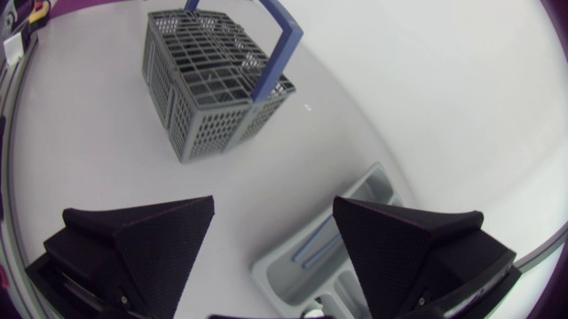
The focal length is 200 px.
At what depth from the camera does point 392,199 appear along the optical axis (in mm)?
372

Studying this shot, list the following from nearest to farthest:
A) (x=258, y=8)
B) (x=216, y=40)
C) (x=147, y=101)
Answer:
(x=216, y=40)
(x=147, y=101)
(x=258, y=8)

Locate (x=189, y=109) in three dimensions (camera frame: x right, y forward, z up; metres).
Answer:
(-0.083, 0.178, 0.038)

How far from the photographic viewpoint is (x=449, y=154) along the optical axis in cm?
47.5

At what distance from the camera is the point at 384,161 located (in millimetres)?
562

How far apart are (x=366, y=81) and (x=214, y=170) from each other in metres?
0.58

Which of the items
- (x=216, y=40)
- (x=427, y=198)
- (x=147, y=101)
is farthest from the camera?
(x=427, y=198)

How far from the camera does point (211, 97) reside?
185mm

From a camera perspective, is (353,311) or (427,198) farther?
(427,198)

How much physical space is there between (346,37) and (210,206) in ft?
2.35

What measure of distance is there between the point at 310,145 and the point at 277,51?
10.45 inches

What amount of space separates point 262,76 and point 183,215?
15.5 centimetres

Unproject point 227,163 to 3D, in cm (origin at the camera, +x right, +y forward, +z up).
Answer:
(-7.2, 29.3, -2.1)

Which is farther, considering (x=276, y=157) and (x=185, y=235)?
(x=276, y=157)

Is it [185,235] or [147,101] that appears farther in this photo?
[147,101]

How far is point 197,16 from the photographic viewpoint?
0.25 meters

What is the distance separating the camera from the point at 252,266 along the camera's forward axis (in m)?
0.20

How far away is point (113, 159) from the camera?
0.659ft

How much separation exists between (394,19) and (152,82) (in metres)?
0.68

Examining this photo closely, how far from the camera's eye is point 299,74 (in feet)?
1.82

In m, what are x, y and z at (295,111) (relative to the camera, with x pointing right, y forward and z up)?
(0.042, 0.446, 0.085)

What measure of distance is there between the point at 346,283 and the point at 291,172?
0.704 feet

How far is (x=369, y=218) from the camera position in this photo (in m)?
0.07
